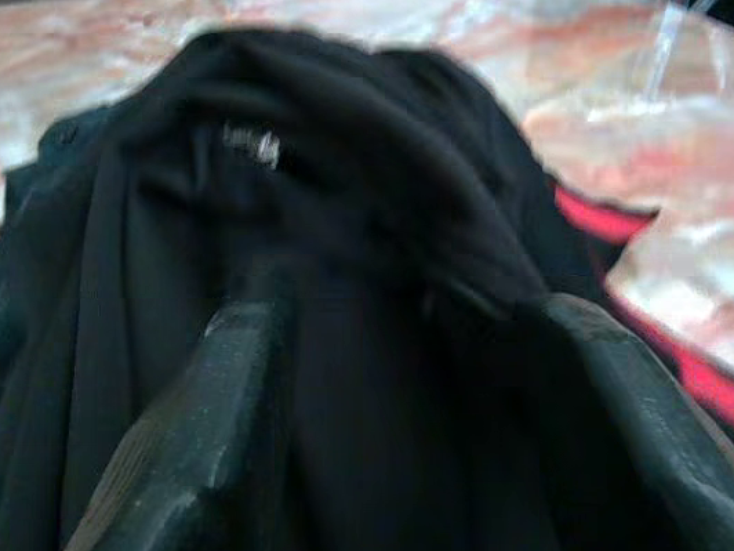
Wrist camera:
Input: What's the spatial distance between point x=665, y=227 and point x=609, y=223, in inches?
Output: Approximately 0.9 inches.
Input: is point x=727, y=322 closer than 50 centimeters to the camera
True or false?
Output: True.
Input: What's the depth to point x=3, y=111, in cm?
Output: Approximately 43.6 centimeters.
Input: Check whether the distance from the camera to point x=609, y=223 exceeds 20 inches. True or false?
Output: False.
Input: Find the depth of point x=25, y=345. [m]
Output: Approximately 0.159 meters.
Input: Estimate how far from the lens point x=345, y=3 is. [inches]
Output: Approximately 22.9 inches.
